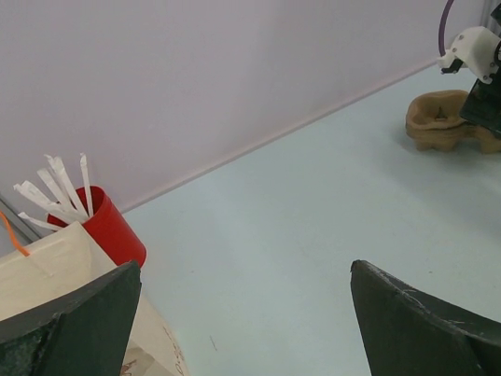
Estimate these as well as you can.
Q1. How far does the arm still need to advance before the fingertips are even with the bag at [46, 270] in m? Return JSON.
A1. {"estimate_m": 0.134}

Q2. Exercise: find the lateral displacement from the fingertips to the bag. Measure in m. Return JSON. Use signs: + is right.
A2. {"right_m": -0.217}

